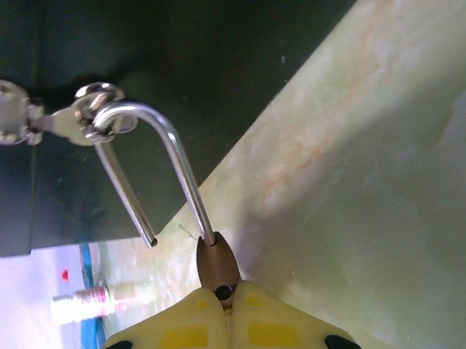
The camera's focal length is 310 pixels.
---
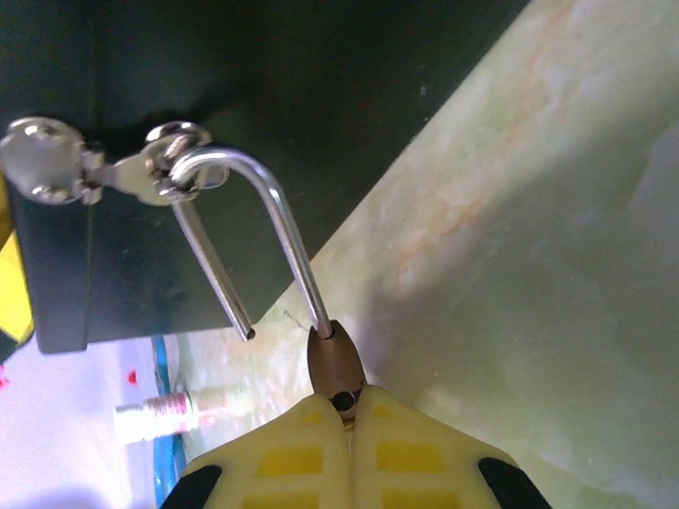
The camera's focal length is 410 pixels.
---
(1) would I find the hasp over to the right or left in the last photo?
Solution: Left.
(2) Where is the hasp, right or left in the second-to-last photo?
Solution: Left.
